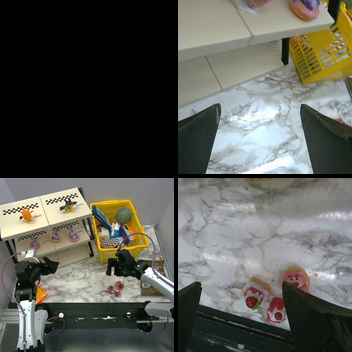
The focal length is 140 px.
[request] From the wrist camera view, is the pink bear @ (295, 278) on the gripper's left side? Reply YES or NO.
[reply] NO
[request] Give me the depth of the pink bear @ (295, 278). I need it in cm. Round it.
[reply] 25 centimetres
